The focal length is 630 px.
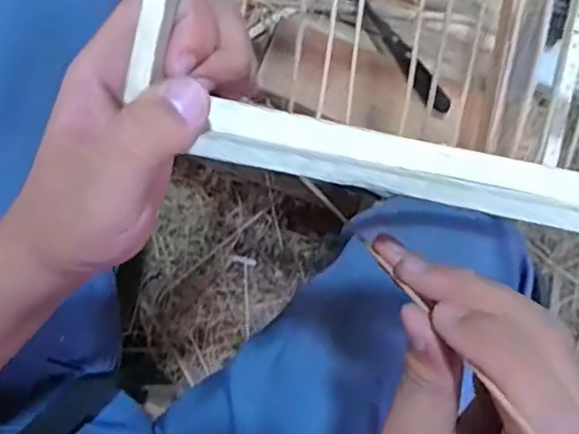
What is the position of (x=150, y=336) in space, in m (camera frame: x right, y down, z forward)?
(-0.184, 0.149, 0.838)

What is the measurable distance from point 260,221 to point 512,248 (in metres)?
0.477

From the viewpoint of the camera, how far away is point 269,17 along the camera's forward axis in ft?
1.958

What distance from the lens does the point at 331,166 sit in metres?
0.217

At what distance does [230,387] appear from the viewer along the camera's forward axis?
20.51 inches

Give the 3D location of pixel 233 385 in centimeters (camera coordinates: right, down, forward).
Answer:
(-4.7, 12.7, 52.1)

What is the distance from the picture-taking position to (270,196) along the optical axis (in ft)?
2.974

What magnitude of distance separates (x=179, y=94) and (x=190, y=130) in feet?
0.041

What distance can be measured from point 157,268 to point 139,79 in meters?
0.685

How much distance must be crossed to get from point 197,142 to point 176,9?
0.173 feet

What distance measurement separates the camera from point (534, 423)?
0.648ft

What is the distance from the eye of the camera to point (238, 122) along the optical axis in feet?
0.762

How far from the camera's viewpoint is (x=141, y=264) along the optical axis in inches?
34.37

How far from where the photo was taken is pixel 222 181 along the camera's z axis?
2.911 ft

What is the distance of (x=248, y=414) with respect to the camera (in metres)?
0.494

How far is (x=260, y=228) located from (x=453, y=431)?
0.671 metres

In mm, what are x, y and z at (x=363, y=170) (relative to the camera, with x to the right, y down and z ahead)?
(24, -17, 217)
